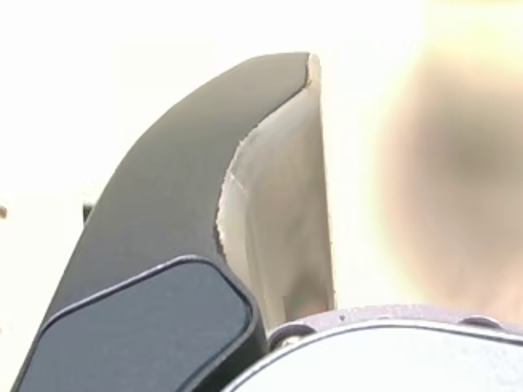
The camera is 23.4 centimetres above the tabletop.
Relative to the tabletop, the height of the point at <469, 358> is 18.6 centimetres.
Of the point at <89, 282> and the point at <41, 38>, the point at <89, 282> is higher.
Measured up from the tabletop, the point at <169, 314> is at 18.0 centimetres.
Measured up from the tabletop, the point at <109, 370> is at 18.6 centimetres.
